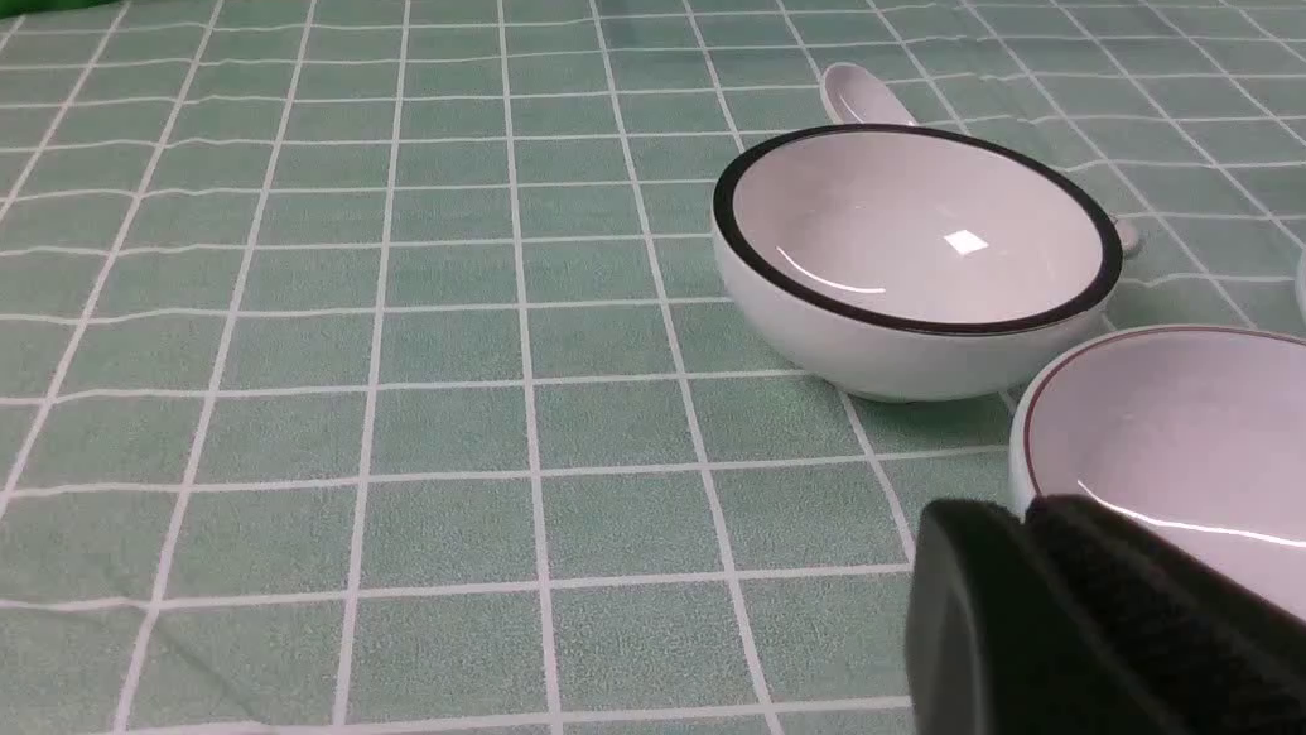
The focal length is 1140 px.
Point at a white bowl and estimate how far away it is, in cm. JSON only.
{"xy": [919, 256], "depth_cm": 36.0}
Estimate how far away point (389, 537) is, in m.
0.301
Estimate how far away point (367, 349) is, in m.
0.365
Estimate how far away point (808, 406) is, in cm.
34.3
